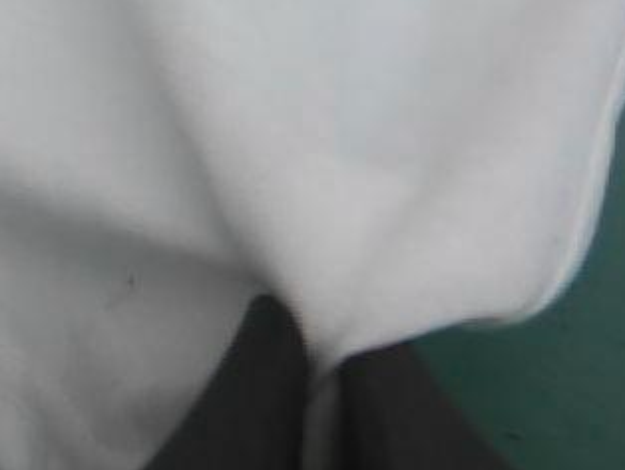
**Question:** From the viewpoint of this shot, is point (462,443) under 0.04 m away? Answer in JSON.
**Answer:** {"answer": false}

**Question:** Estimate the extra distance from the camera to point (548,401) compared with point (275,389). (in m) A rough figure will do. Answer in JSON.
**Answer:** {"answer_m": 0.21}

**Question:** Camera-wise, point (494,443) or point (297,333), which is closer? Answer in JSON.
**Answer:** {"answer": "point (297,333)"}

